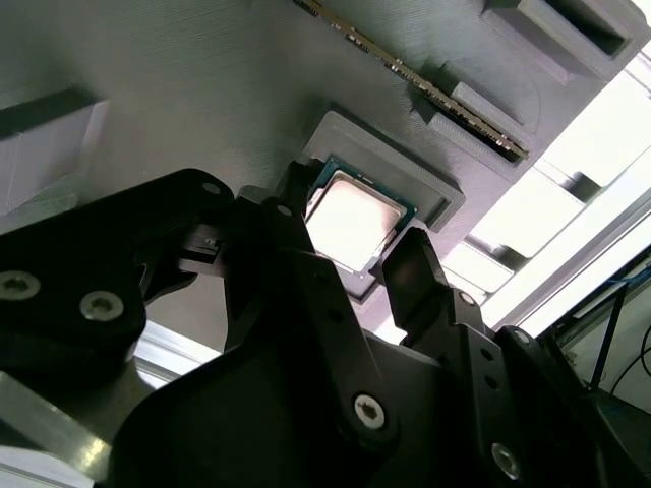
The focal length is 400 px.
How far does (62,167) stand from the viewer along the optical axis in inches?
5.56

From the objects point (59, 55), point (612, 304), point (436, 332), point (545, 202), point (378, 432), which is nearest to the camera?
point (378, 432)

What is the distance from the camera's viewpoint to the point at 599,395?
126.1 cm

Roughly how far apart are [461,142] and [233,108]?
0.078m

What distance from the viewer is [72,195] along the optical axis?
16.1cm

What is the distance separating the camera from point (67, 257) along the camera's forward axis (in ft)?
0.234

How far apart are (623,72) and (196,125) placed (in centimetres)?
14.9

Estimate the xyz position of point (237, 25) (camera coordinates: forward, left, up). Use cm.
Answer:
(12.7, 2.8, 6.9)

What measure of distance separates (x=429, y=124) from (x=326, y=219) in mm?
50

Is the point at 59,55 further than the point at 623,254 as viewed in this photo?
No

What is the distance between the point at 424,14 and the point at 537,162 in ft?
0.233

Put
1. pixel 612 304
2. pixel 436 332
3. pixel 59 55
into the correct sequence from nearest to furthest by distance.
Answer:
pixel 436 332
pixel 59 55
pixel 612 304

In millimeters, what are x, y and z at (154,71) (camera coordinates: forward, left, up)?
(136, 58, 58)

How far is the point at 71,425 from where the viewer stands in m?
0.056

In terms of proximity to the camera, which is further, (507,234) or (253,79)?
(507,234)

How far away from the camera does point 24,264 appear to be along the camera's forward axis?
0.067m

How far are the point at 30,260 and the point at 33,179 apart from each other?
0.075 metres

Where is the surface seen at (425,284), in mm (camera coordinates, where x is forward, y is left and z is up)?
(128, -32, -14)

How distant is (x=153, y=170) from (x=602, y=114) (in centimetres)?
16.8

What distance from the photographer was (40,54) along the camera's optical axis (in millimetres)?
135

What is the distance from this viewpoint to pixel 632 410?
1398 mm

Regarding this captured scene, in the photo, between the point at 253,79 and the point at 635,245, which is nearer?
the point at 253,79

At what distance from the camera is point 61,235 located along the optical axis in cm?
7.5
